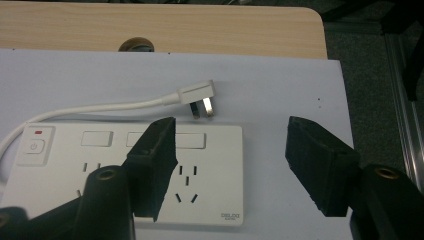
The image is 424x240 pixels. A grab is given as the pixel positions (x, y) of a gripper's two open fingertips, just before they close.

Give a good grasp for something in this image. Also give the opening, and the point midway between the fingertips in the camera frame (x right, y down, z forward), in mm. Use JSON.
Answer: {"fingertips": [[198, 80], [201, 126]], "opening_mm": 52, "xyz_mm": [-12, -18, 228]}

